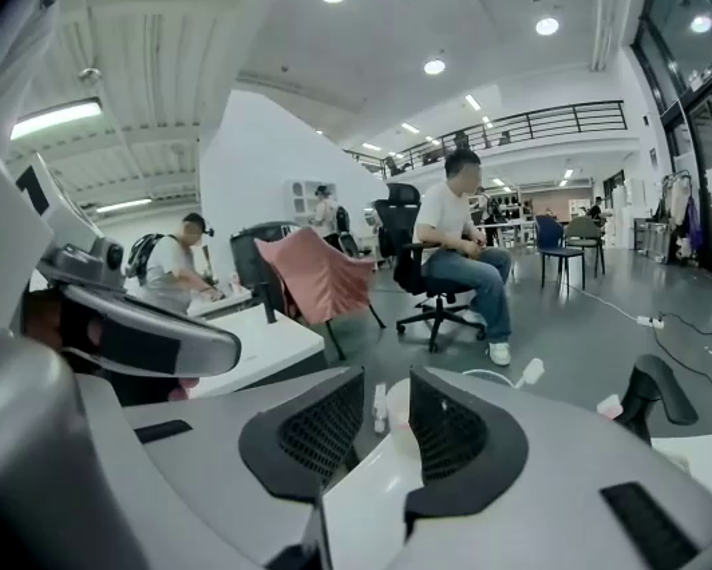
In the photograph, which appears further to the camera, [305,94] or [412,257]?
[305,94]

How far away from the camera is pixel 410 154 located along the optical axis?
566.0cm

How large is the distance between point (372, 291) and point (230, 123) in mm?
3247

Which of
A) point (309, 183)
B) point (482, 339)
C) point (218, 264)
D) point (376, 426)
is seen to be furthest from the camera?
point (309, 183)

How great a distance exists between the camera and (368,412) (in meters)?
0.854

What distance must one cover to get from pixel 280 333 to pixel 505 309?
1079mm

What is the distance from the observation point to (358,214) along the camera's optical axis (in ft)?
13.636

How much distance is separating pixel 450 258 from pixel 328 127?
7601mm

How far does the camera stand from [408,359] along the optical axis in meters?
1.189

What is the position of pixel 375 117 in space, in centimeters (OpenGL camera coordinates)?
(50.1, 557.4, -543.5)

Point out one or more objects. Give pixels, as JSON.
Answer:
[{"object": "black faucet", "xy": [661, 390]}]

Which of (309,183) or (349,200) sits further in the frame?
(349,200)

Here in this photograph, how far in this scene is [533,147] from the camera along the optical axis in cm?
303.3

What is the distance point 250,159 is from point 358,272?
8.759ft

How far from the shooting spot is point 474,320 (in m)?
1.198

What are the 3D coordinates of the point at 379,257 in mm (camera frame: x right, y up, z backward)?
(516, 607, -4410)

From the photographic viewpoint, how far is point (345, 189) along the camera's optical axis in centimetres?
390.5

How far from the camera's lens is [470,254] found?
102.3 cm
